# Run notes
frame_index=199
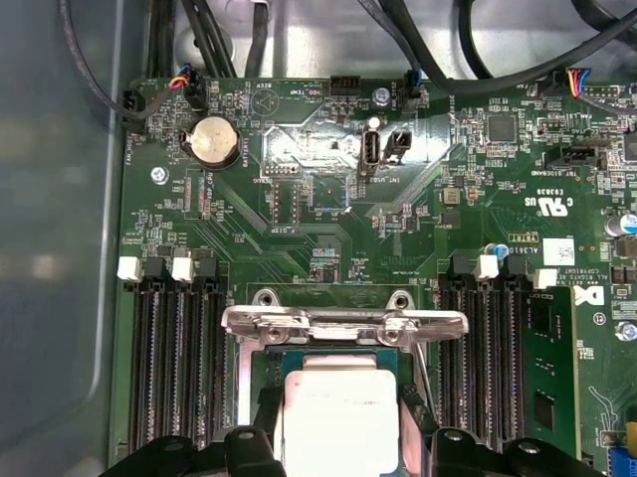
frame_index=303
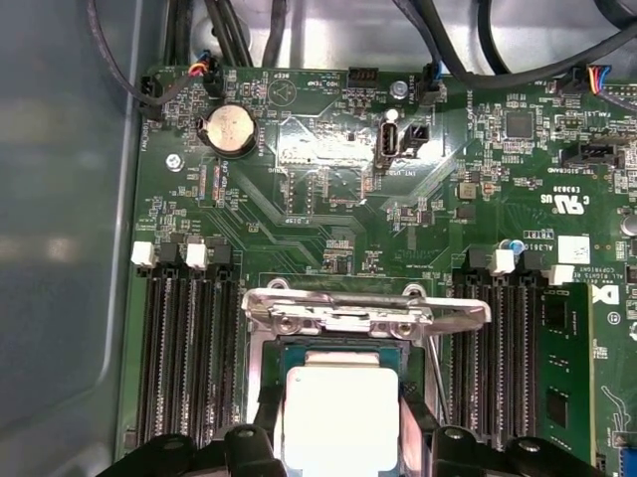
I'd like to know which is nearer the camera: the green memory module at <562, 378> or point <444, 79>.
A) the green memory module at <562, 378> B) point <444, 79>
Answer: A)
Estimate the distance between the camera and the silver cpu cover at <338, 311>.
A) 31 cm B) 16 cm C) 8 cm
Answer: B)
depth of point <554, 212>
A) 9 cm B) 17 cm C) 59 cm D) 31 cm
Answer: B)
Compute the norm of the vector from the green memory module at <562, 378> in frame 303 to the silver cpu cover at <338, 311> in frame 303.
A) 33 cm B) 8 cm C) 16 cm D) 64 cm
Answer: B)
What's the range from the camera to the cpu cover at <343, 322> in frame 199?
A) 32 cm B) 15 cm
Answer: B)
